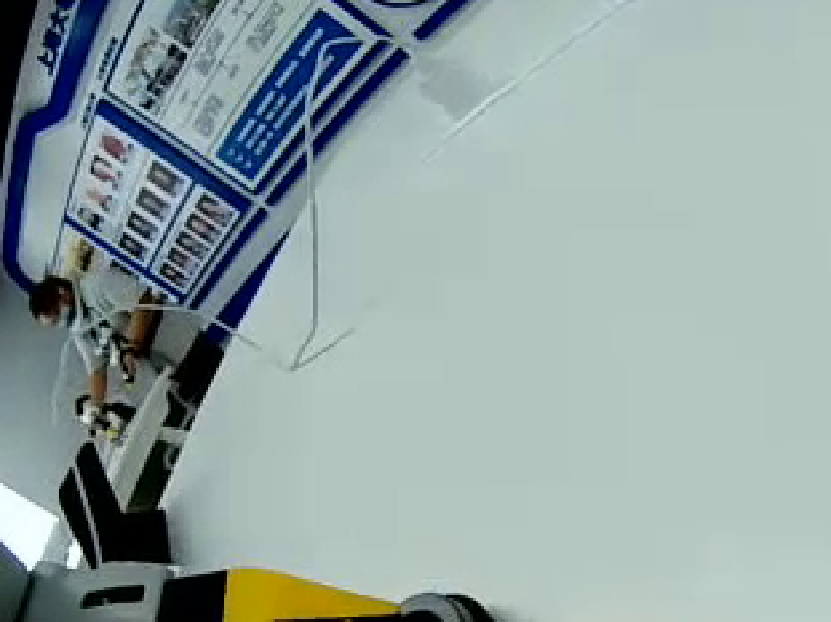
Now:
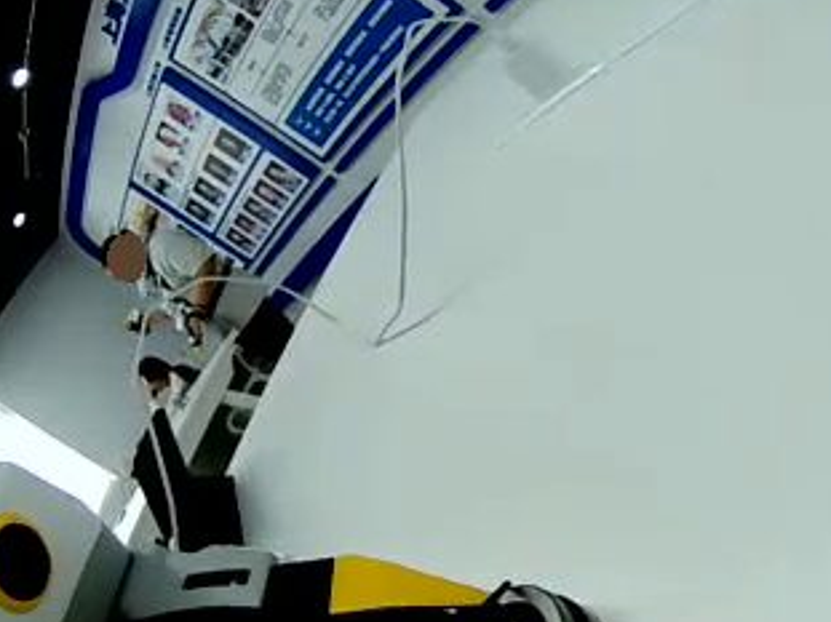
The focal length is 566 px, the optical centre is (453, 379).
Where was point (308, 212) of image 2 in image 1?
[240, 245]
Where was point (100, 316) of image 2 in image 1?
[37, 353]
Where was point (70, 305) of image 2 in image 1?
[8, 342]
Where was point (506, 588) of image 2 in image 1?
[419, 597]
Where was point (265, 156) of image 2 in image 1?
[197, 189]
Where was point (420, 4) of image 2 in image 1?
[350, 32]
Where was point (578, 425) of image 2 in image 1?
[482, 429]
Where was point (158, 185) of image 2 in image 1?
[93, 220]
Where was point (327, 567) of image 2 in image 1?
[220, 580]
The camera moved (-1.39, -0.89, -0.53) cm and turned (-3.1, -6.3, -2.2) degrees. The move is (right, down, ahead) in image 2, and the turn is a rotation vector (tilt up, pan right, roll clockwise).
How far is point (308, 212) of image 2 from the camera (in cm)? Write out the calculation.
Same point in image 1: (240, 245)
Lens distortion: too large to triangulate
Depth by eye ≈ 310.6 cm
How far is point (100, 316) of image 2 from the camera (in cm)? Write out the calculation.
Same point in image 1: (37, 353)
Lens distortion: too large to triangulate
Depth by eye ≈ 398.0 cm
